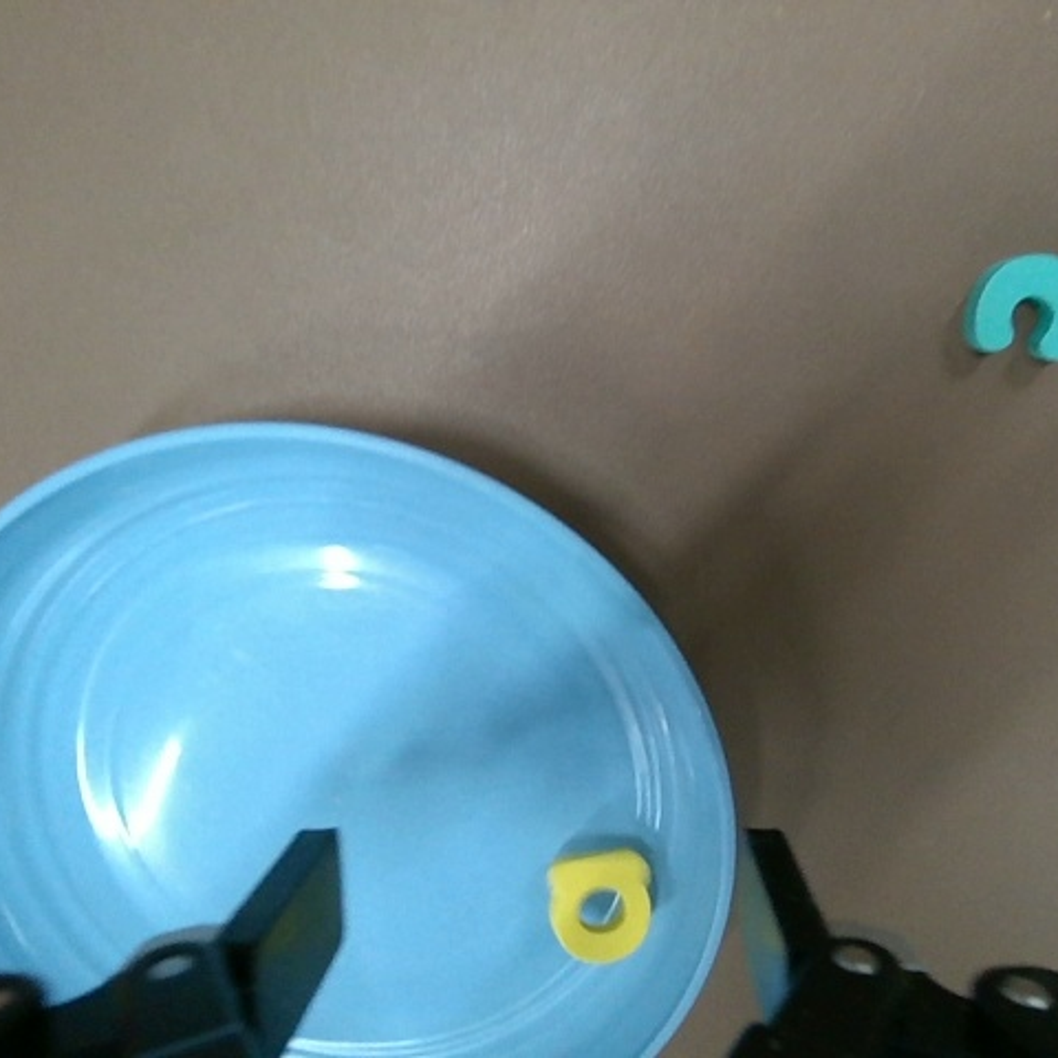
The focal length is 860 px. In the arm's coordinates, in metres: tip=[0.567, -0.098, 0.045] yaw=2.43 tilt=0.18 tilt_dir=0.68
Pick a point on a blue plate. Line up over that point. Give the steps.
Blue plate: at (148, 662)
Going straight down, the gripper lands at: (558, 744)
Gap right in the image: about -0.100 m
Gap up in the image: about 0.021 m
Image right, in the arm's axes = (cos(yaw), sin(yaw)) = (cos(2.43), sin(2.43)) = (-0.757, 0.653)
Image up, in the arm's axes = (-sin(yaw), cos(yaw)) = (-0.653, -0.757)
Move = gap right * image right + gap up * image up = -0.100 * (-0.757, 0.653) + 0.021 * (-0.653, -0.757) = (0.062, -0.081) m
New position = tip + move = (0.567, -0.098) + (0.062, -0.081) = (0.629, -0.179) m
Length of the move = sqrt(0.062^2 + (-0.081)^2) = 0.102 m
Lined up to begin with (within 0.02 m)? 0.102 >= 0.02, so no
